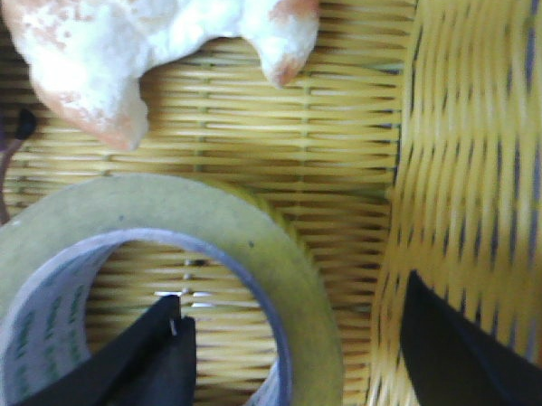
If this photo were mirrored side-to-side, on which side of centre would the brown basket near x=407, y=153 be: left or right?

left

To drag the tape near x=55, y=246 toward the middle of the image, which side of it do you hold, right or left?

right

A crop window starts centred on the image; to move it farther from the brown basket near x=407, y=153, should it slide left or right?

left

